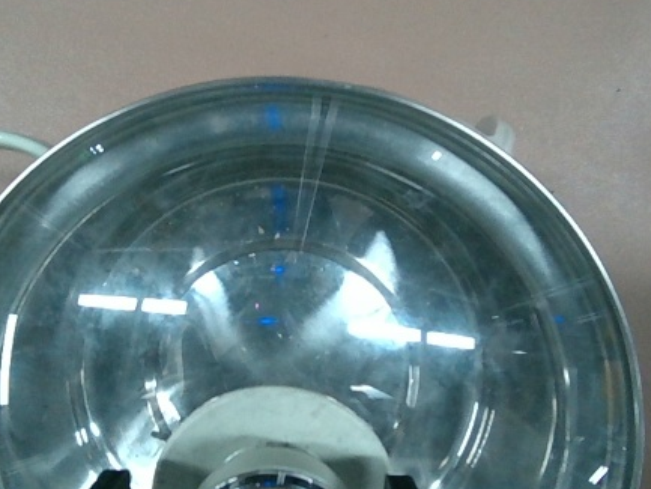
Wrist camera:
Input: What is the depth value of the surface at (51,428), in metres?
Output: 0.223 m
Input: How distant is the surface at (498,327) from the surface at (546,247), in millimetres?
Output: 50 mm
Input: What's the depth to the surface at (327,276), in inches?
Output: 10.8 in
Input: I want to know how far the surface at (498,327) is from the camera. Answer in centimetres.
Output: 23.5 cm
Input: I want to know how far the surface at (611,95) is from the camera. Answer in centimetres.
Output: 32.2 cm
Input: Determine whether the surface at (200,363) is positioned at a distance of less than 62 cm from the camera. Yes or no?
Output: yes
